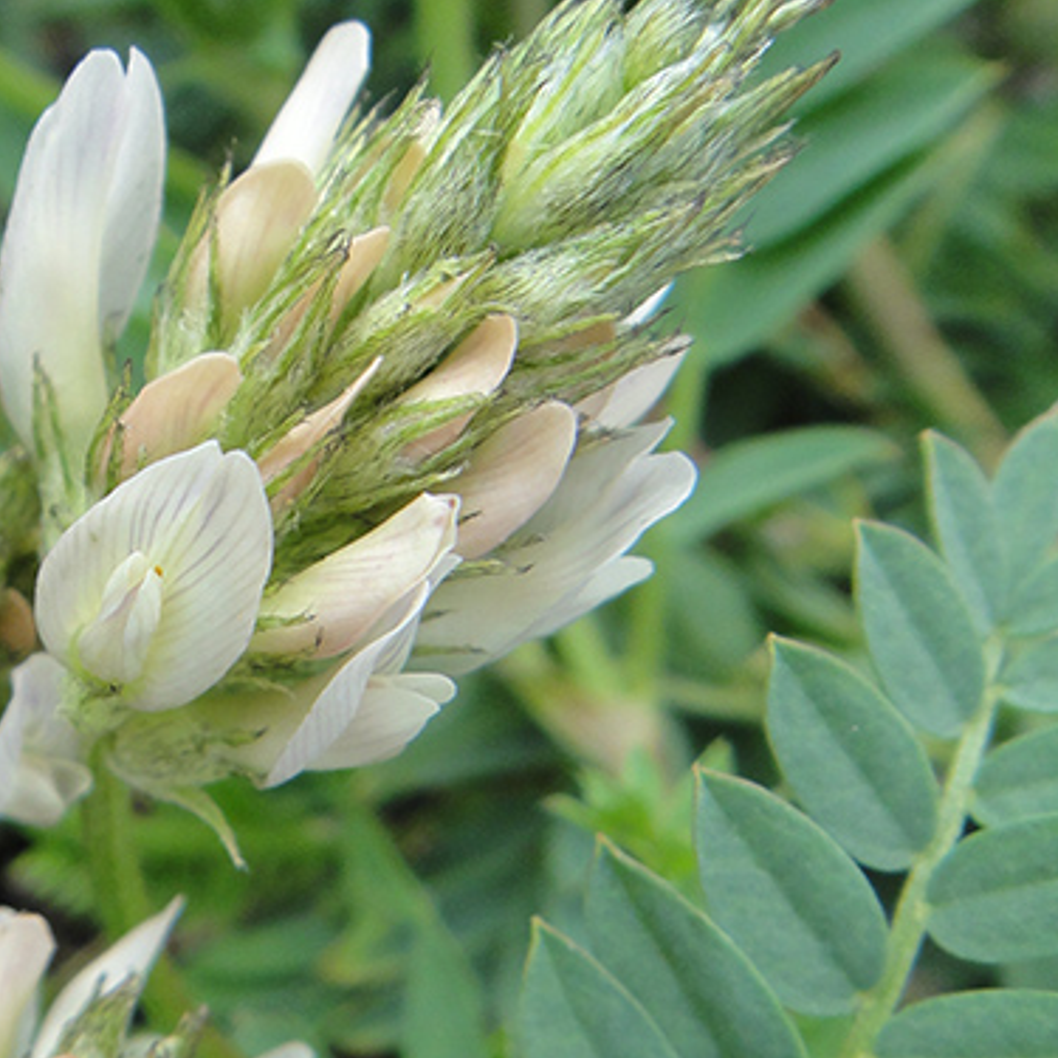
| the white flower at (77, 249) width (real) | 0.005 m |
| the white flower at (77, 249) max extent | 0.015 m |
